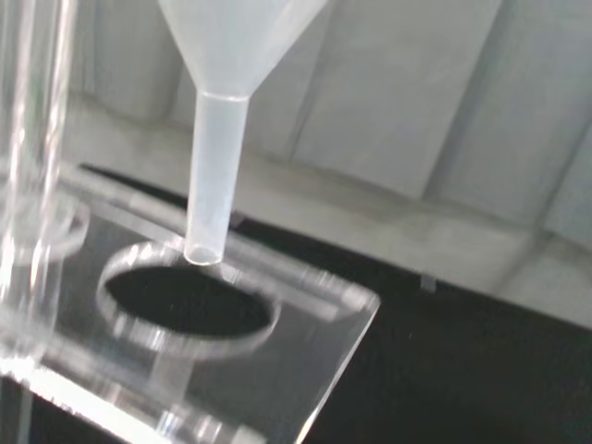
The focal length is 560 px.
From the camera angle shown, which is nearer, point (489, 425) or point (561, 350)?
point (489, 425)

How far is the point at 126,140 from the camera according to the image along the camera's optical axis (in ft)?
3.611

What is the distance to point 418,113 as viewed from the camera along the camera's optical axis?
92.9 centimetres

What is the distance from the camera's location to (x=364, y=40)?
90.0 cm

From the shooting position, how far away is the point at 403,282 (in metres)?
0.645

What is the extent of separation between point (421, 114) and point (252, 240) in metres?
0.434

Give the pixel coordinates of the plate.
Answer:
(310, 319)

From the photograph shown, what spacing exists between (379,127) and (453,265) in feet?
1.026

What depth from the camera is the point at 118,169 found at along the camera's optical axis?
3.724 ft

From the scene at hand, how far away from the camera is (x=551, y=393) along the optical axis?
513 millimetres

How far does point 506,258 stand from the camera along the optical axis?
3.419 feet

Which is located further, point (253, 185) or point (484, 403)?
point (253, 185)

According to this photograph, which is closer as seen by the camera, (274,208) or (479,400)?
(479,400)

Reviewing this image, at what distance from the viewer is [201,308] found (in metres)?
0.484

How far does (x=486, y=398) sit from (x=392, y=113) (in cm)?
56.5

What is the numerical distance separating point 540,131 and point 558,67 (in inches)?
4.09

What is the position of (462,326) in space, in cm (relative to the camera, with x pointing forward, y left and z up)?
(58.4, -16.9, -10.7)

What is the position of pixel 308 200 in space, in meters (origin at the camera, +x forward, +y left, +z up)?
(1.080, -0.019, 0.043)
